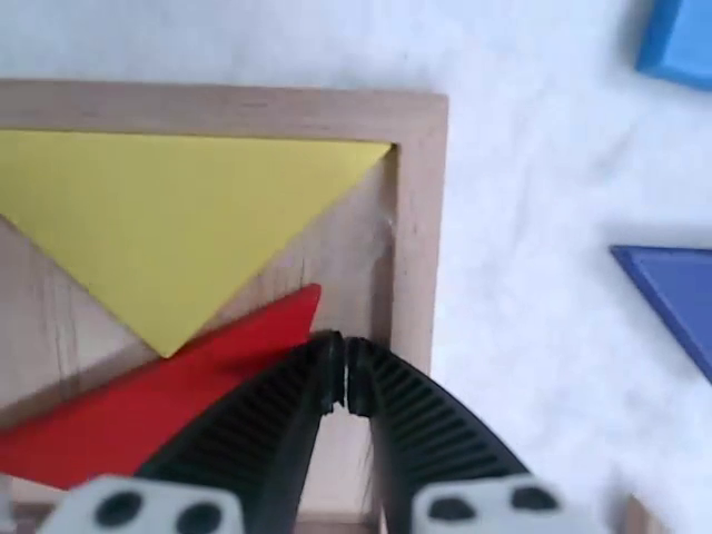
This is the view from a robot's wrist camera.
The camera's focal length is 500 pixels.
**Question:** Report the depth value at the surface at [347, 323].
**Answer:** 0.140 meters.

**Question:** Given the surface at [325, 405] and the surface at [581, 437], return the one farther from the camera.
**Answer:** The surface at [581, 437].

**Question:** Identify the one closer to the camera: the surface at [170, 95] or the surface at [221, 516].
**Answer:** The surface at [221, 516].

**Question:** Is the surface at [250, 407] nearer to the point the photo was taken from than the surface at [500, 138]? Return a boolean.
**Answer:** True

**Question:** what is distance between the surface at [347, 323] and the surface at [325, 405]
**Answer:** 0.027 meters.

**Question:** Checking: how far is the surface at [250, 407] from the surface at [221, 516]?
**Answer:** 0.028 meters.

